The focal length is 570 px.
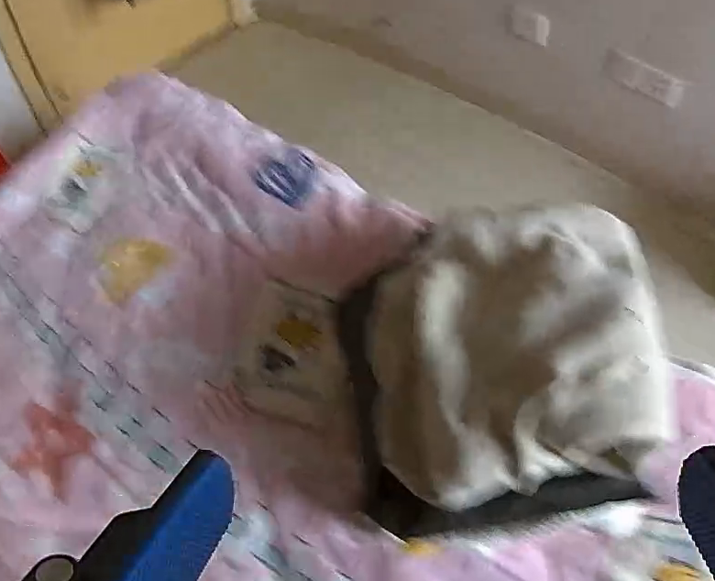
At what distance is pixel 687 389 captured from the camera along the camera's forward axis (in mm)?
602

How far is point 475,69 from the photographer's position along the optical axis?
156.1cm

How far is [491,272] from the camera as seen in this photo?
509 mm

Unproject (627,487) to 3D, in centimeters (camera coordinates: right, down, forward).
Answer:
(24.7, 18.7, 46.1)

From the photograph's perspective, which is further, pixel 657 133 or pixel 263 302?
pixel 657 133

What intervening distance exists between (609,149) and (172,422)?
1324mm

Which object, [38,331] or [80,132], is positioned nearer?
[38,331]

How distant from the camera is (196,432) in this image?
0.662m

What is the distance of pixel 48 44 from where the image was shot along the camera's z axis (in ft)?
5.112

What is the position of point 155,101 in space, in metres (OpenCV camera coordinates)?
(-0.404, -0.363, 1.010)

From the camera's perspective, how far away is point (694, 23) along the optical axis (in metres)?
0.989

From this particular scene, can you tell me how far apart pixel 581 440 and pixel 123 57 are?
6.646 ft

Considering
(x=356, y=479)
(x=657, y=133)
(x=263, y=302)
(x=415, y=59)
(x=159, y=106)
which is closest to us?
(x=356, y=479)

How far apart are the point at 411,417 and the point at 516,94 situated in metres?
1.320

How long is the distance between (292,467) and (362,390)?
131 mm

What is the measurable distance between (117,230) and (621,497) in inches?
31.96

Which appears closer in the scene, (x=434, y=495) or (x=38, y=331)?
(x=434, y=495)

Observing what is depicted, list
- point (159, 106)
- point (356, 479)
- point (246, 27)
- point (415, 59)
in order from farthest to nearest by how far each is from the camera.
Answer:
point (246, 27)
point (415, 59)
point (159, 106)
point (356, 479)

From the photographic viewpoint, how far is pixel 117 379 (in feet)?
2.340

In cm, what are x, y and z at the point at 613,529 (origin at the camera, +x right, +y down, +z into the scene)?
(27.2, 26.4, 53.1)

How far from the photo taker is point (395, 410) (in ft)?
1.634

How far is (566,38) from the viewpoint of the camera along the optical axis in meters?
1.269

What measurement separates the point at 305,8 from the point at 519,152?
944 millimetres
